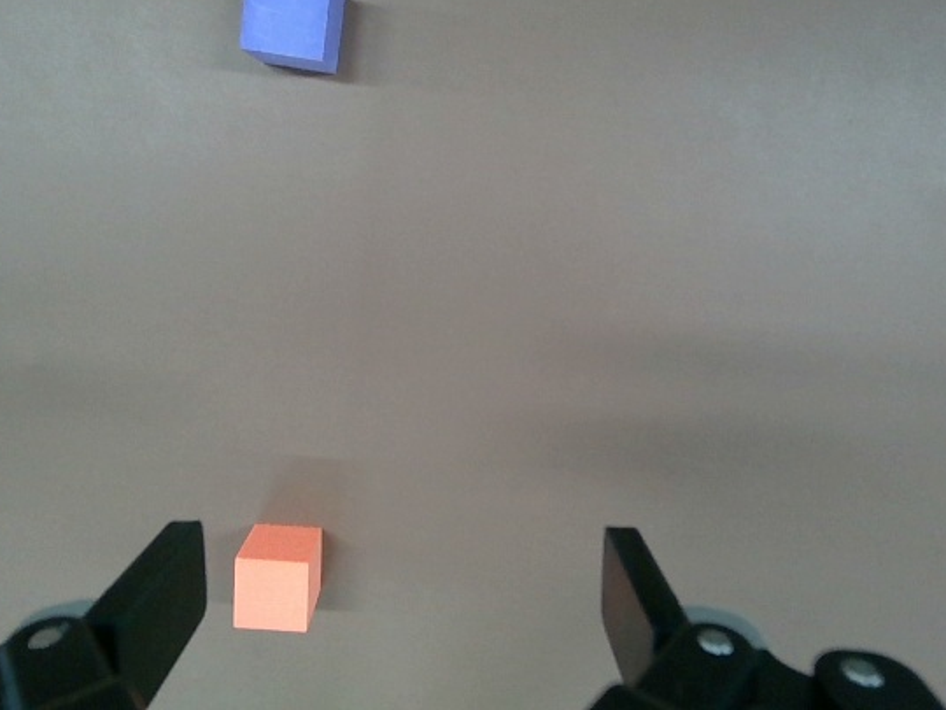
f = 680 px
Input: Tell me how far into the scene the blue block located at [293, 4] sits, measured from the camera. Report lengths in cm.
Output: 47.1 cm
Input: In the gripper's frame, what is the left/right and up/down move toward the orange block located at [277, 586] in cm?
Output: 12.9 cm to the left; 22.2 cm down
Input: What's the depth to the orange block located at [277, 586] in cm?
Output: 54.6 cm
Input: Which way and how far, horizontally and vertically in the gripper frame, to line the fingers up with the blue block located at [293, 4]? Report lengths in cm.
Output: 9.9 cm to the left; 22.3 cm up
